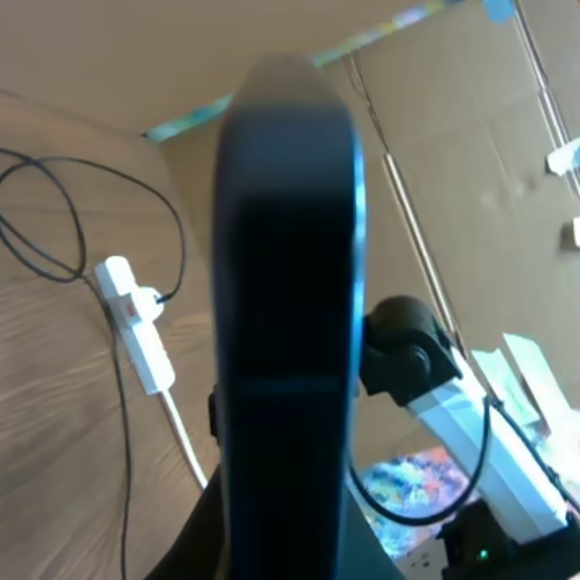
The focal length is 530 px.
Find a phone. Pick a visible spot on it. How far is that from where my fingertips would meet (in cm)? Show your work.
Where the fingertips would meet: at (284, 475), depth ≈ 9.5 cm
Phone: at (289, 305), depth ≈ 4.9 cm
Ahead = object depth - fingertip depth = 4.9 - 9.5 = -4.6 cm
Right of the fingertips ≈ 0.1 cm
Down from the fingertips ≈ -3.2 cm
Total distance = sqrt(ahead^2 + right^2 + down^2) = sqrt((-4.6)^2 + 0.1^2 + (-3.2)^2) = 5.6 cm
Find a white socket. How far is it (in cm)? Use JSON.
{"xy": [140, 326], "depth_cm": 76.0}
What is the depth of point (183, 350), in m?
0.913
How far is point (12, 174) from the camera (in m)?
0.659
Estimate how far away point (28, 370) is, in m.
0.570
